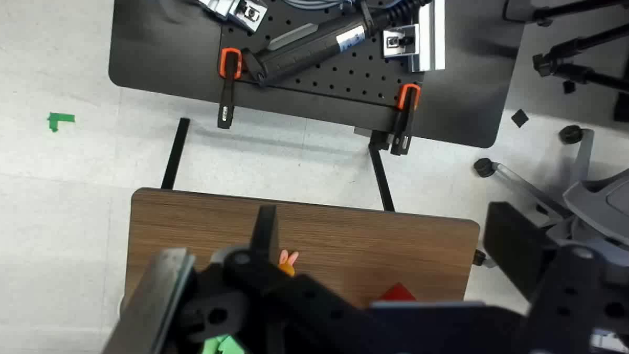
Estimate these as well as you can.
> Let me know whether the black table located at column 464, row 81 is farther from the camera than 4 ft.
no
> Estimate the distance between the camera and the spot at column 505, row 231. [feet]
about 0.5 ft
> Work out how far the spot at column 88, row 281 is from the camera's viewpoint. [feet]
about 4.4 ft
